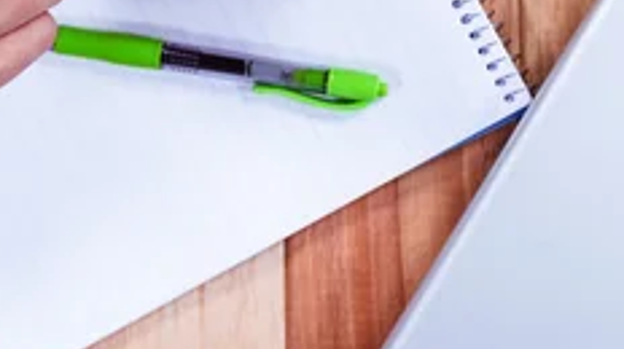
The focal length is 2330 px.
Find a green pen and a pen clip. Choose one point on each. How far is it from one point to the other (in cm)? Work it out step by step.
Green pen: at (229, 65), depth ~ 92.9 cm
Pen clip: at (316, 97), depth ~ 92.6 cm
Difference in the image plane ~ 3.6 cm
Depth difference = 92.9 - 92.6 = 0.3 cm
Total distance = sqrt(difference in the image plane**2 + depth difference**2) = sqrt(3.6**2 + 0.3**2) = 3.6 cm
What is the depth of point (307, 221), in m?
0.94
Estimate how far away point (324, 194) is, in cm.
93.7
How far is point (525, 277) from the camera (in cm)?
87.9
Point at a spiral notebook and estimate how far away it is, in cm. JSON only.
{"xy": [181, 148], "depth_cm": 94.1}
